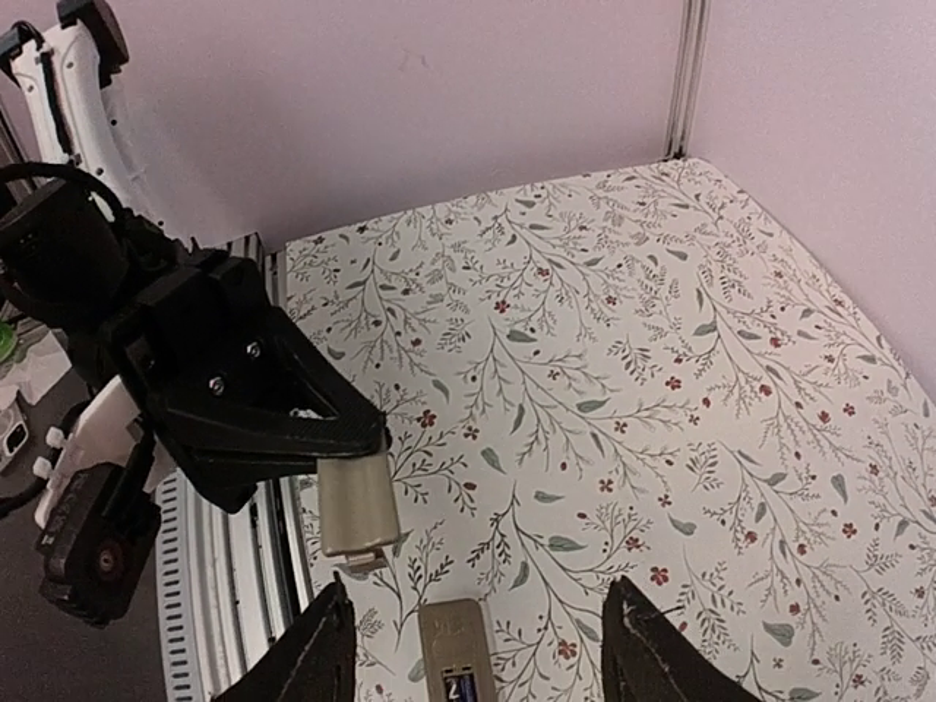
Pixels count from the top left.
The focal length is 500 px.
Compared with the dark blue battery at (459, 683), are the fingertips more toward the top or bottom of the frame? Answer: top
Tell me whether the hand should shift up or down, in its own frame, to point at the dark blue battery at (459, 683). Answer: down
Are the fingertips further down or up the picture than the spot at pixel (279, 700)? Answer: up
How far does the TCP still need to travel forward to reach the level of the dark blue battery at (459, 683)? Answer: 10.9 cm
